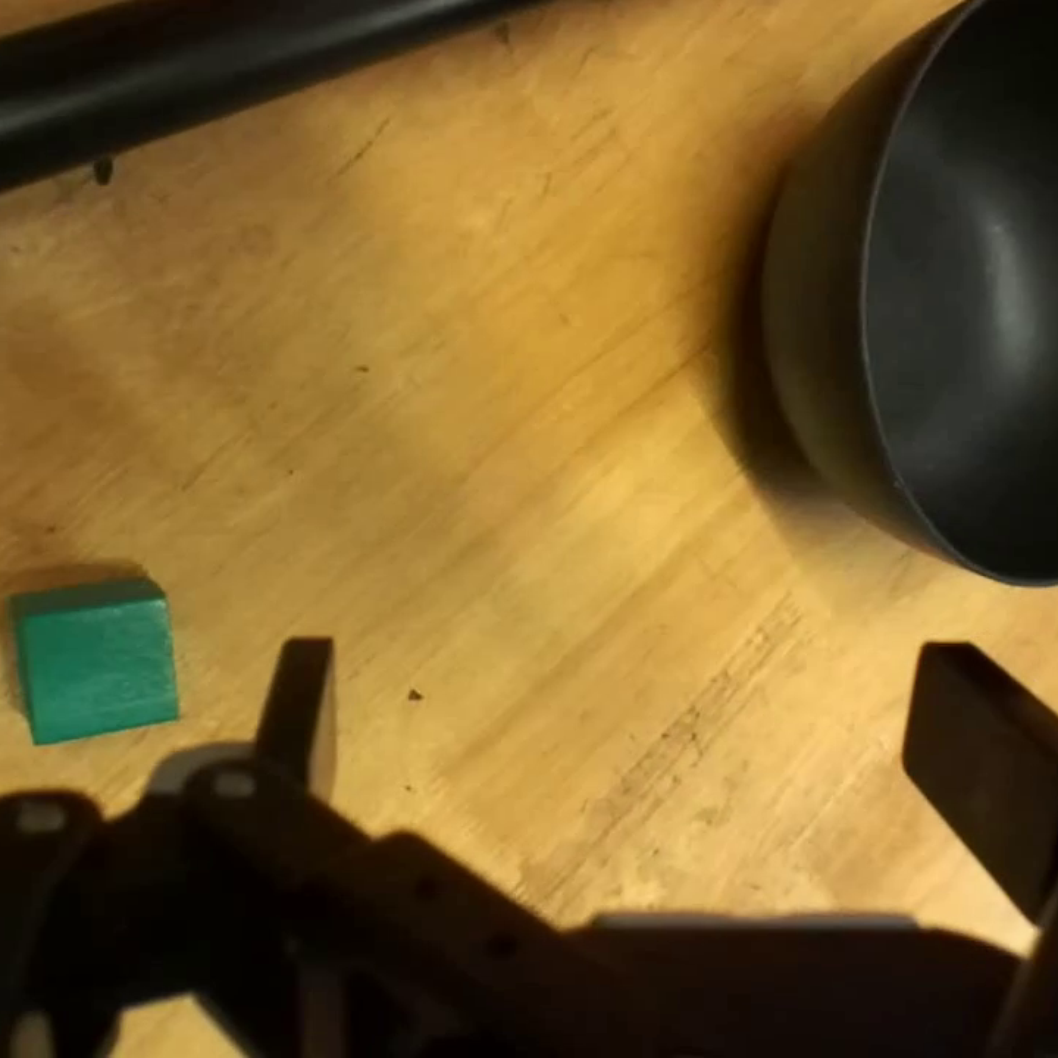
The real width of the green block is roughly 4 centimeters.
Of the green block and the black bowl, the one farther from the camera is the black bowl.
